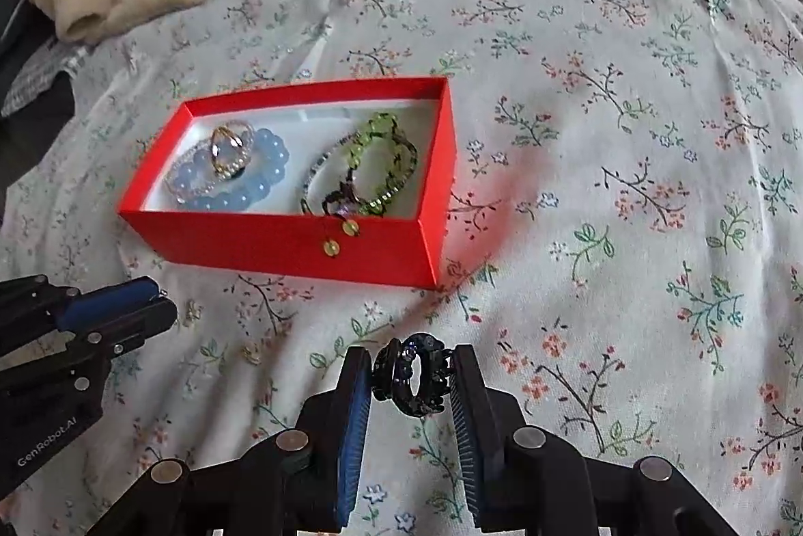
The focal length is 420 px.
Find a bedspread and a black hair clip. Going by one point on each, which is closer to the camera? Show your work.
Bedspread: pixel (707, 249), depth ≈ 18.5 cm
Black hair clip: pixel (392, 369), depth ≈ 11.5 cm
Compare the depths: 11.5 < 18.5
Closer to the camera: black hair clip
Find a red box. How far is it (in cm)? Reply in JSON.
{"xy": [389, 251], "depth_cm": 18.4}
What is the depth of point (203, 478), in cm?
6.4
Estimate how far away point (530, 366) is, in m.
0.17
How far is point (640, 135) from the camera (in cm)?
23.1
